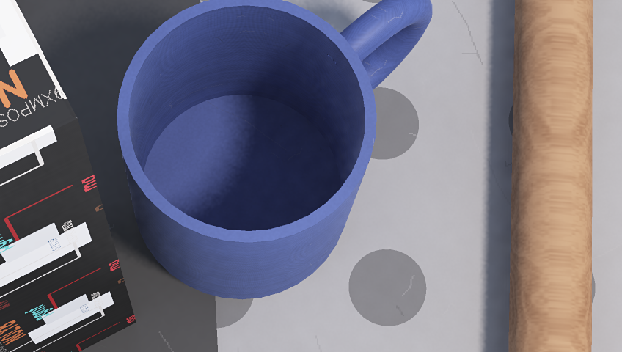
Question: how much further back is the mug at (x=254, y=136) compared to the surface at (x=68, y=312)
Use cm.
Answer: 7.6 centimeters farther.

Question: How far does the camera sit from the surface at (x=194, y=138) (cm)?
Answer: It's about 45.4 centimeters away.

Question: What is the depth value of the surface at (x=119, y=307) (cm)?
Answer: Roughly 40.7 centimeters.

